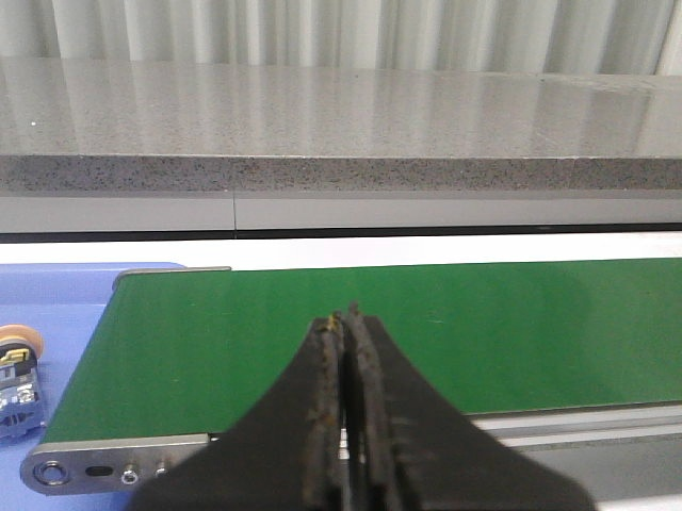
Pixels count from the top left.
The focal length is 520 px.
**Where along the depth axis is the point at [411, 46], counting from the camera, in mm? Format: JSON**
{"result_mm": 1126}

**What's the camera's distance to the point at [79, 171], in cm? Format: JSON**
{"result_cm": 51.8}

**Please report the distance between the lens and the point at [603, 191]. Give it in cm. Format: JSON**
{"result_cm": 59.2}

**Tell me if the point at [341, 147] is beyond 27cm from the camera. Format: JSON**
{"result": true}

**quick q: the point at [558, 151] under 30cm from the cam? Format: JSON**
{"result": false}

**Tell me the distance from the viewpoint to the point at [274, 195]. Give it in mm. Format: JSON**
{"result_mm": 554}

